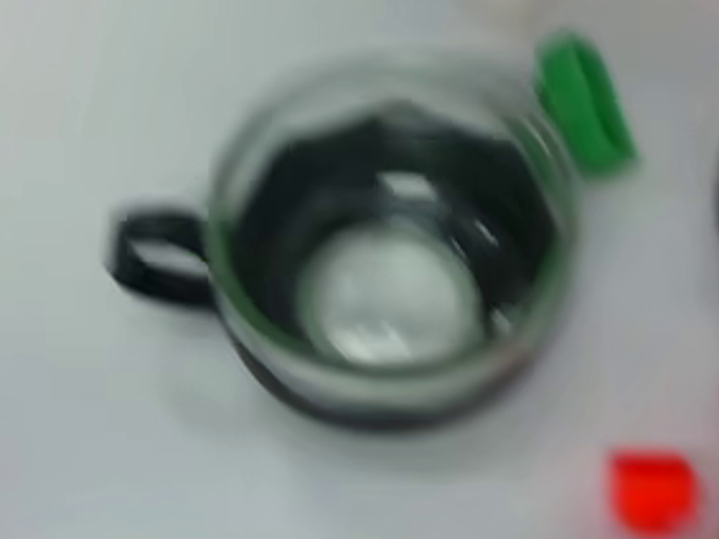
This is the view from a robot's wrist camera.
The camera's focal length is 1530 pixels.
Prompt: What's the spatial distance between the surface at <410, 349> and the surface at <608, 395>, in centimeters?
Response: About 4.4 cm apart.

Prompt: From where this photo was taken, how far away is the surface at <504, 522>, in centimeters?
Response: 33.3 cm, roughly.

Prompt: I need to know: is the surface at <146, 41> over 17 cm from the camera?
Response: yep

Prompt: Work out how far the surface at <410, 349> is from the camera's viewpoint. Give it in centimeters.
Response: It's about 35.0 cm away.

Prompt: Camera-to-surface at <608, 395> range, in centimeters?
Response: About 34.5 cm from the camera.

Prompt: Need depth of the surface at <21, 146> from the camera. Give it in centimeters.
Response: The surface at <21, 146> sits about 37.8 cm away.

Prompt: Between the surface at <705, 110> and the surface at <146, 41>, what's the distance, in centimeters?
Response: Best guess: 13.8 cm.

